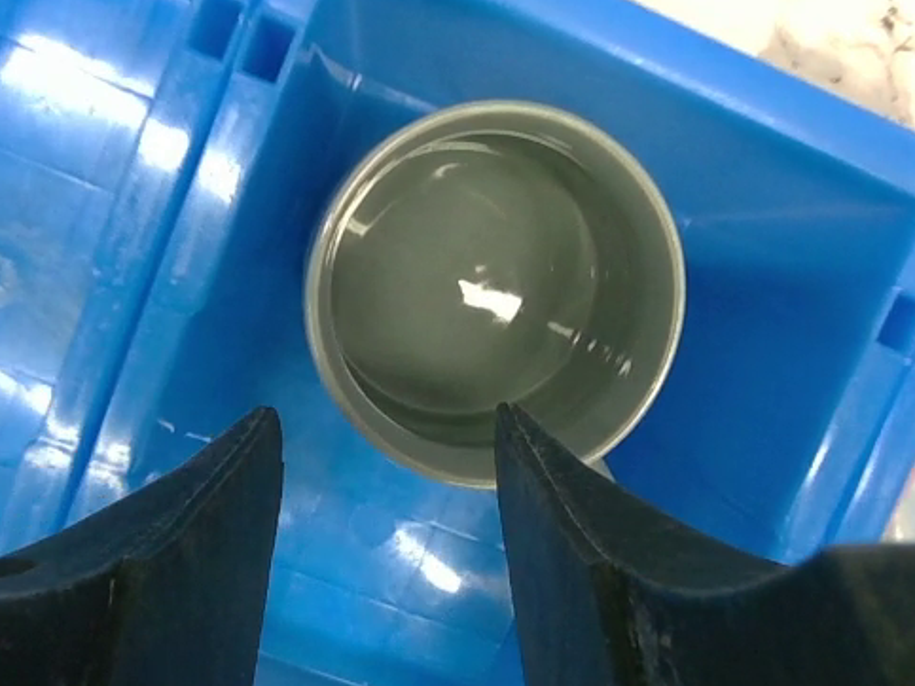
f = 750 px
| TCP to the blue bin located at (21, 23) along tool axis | 5.8 inches |
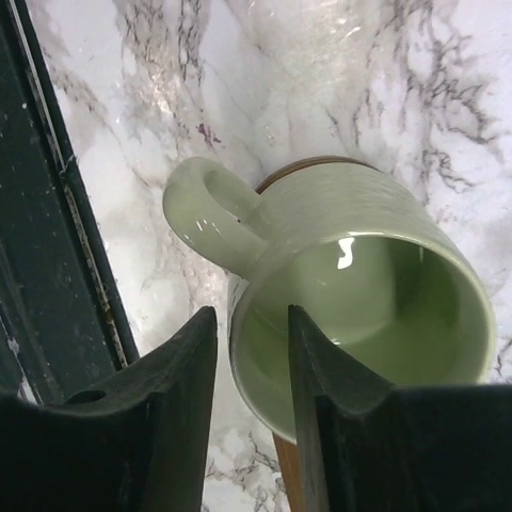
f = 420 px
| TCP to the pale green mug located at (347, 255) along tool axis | 2.2 inches |
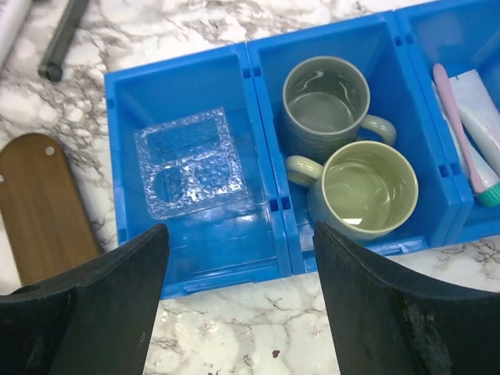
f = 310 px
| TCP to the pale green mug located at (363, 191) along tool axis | 6.0 inches |
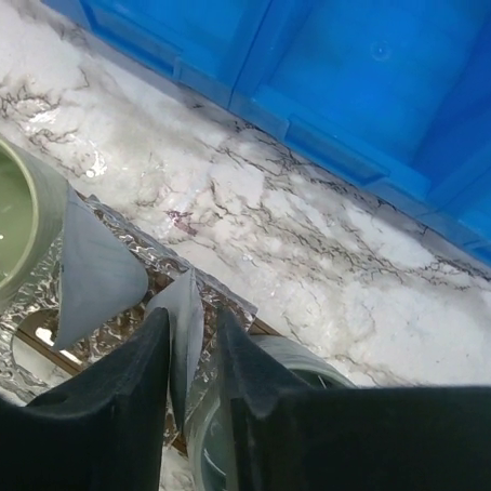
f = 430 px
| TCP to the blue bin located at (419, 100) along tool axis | 8.9 inches |
